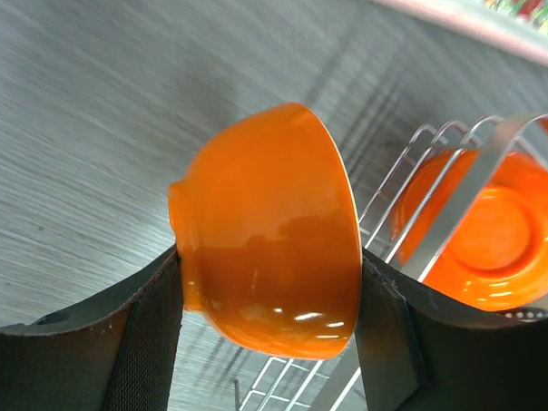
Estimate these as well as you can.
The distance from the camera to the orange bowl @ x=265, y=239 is 11.9 centimeters.
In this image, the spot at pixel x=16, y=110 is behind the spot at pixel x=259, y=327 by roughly 7.2 centimeters.
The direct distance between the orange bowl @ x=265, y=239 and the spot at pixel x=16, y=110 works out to 17.0 centimeters.
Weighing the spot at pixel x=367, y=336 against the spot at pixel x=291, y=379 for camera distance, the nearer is the spot at pixel x=367, y=336.
